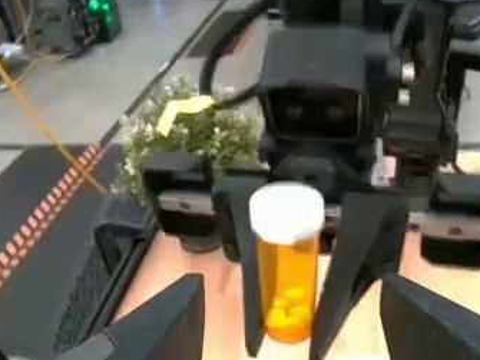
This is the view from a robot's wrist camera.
Operator: I'm curious how wide the orange medicine bottle at column 288, row 202 is. Use cm. Round it.
Robot: I'd say 2 centimeters.
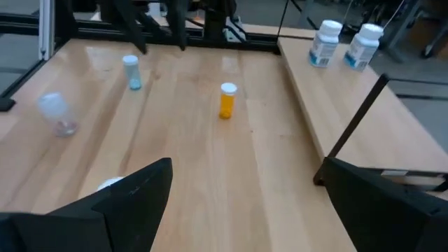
Operator: I'm curious how wide the white bottle at column 325, row 41 is. Use cm. Round it.
Robot: I'd say 4 centimeters.
